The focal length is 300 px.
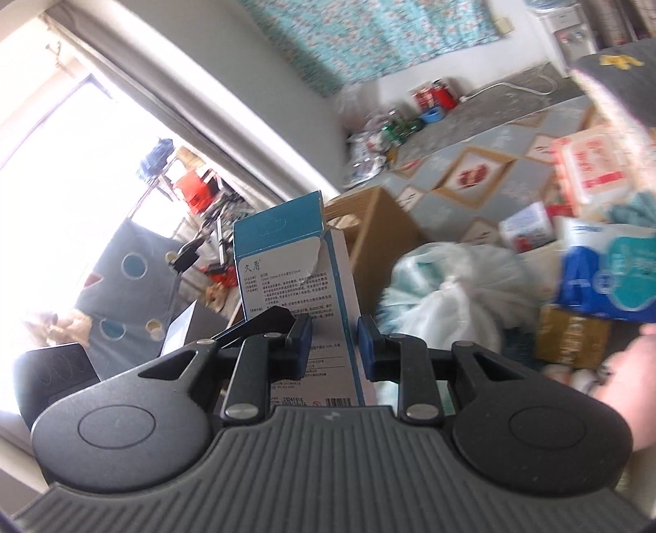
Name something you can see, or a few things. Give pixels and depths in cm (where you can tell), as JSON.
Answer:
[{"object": "blue wipes pack", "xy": [607, 283]}, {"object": "box", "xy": [295, 295], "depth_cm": 14.8}]

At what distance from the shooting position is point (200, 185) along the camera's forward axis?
2.127 metres

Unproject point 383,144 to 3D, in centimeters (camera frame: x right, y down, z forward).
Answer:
(31.0, -63.5, 172.8)

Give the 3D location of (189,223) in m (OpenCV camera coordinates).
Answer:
(-1.250, -0.245, 2.488)

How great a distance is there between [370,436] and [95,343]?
254.8 cm

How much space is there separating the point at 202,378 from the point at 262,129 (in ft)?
5.482

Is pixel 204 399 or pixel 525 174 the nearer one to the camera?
pixel 204 399

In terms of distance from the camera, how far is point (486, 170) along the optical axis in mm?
478

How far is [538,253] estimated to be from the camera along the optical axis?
277 mm

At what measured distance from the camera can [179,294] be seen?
2376mm

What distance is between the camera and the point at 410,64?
1.486 meters

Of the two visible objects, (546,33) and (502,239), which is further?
(546,33)

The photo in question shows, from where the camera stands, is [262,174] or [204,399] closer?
[204,399]

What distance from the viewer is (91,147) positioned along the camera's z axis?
2055 millimetres

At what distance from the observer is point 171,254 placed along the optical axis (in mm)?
2288

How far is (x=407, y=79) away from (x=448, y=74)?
25.3 cm

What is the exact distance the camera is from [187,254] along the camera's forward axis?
2.014 m

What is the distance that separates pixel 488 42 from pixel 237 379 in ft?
5.940
